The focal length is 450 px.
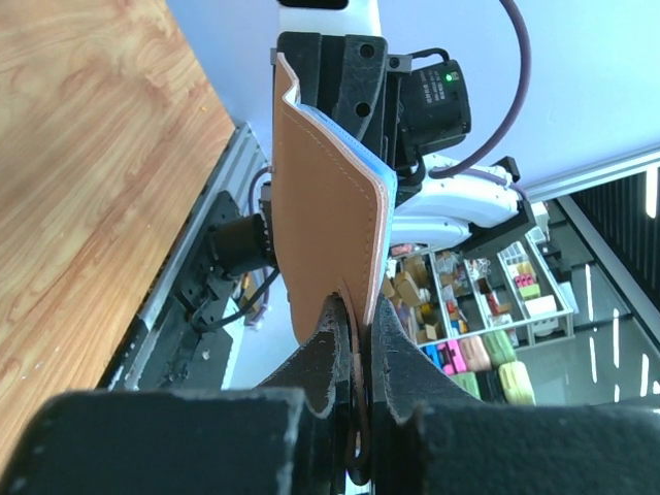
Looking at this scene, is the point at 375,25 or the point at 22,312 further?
the point at 22,312

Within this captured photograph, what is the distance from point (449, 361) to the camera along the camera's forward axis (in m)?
4.316

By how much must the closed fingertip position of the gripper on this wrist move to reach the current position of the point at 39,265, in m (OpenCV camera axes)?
(-0.207, -0.007, 0.167)

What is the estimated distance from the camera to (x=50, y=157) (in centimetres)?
35.1

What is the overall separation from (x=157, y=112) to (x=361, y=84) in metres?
0.354

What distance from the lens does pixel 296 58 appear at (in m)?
0.234

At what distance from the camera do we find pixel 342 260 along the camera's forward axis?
0.123 metres

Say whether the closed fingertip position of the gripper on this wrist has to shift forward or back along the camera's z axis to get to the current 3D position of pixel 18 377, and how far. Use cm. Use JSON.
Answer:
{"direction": "forward", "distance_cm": 13.0}

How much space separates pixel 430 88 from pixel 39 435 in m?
0.319

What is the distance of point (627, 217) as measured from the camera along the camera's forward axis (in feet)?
13.390

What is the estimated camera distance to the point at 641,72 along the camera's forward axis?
2.161ft

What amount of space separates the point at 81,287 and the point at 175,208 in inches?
6.38

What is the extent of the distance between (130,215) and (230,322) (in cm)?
15.1

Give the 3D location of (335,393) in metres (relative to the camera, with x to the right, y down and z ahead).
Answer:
(0.001, 0.024, 0.073)

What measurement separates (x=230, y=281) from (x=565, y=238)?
4939 mm

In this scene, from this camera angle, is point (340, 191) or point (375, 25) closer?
point (340, 191)

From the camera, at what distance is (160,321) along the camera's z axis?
41.3 cm

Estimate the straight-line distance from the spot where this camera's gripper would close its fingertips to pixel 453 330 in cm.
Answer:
470.9

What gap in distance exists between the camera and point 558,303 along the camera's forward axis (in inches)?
167.01

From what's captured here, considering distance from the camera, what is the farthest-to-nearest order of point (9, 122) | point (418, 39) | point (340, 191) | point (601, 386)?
point (601, 386) > point (418, 39) > point (9, 122) > point (340, 191)

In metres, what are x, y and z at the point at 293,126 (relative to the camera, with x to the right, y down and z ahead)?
(-0.011, -0.038, 0.141)

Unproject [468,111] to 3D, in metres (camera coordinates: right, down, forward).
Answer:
(0.101, -0.099, 0.317)

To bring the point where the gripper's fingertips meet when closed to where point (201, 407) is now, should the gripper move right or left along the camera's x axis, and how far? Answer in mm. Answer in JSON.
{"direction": "left", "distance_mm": 21}

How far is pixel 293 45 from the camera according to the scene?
0.767 feet

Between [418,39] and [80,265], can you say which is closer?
[80,265]

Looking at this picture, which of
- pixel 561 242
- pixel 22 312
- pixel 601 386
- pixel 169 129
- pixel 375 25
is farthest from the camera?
pixel 561 242

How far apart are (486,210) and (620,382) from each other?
14.958ft
